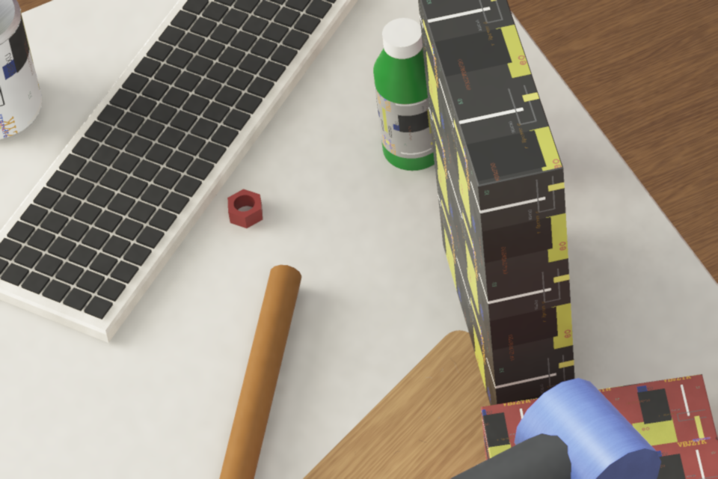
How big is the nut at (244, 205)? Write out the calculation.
True span ≈ 3.2 cm
Edge pixels: (243, 188), (246, 227)
Span in pixels = √((246 − 243)² + (227 − 188)²) = 39 px
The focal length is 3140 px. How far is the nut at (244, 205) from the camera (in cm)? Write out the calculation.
Distance from the camera = focal length × true span / span in pixels = 3140 × 3.2 / 39 = 257.6 cm
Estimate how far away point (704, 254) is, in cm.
348.2
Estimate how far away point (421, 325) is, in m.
2.36
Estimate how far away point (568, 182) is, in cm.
243.4
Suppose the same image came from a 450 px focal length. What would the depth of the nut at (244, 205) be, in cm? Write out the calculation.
Distance from the camera = focal length × true span / span in pixels = 450 × 3.2 / 39 = 36.9 cm
